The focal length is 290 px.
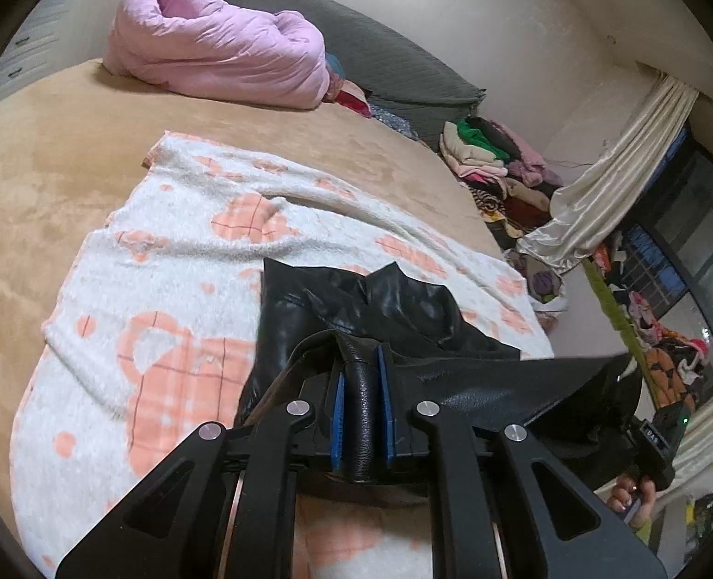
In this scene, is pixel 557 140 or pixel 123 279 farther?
pixel 557 140

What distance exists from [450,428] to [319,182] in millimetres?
525

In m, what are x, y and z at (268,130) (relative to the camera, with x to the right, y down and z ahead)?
(-0.232, -0.416, 0.633)

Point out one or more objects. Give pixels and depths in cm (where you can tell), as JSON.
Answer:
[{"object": "bed", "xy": [61, 175]}, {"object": "bear-print blanket", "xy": [167, 277], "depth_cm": 25.2}, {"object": "black leather garment", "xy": [343, 305], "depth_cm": 32.3}]

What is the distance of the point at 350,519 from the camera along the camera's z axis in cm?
18.9

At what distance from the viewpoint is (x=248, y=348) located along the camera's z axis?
0.261 metres

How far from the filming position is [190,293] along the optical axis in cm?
25.9

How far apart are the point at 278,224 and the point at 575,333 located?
2000mm

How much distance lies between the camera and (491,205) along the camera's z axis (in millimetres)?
1562

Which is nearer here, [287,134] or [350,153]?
[287,134]

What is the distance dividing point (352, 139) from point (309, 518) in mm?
1061

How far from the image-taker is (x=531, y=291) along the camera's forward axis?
148.5cm

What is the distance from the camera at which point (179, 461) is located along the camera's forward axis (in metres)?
0.051

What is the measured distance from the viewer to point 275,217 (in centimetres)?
40.8

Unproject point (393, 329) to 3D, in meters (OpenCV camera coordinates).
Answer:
(0.045, 0.048, 0.341)

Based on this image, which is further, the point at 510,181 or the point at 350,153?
the point at 510,181

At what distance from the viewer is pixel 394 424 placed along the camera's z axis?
0.236 ft

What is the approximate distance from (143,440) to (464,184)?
5.910 ft
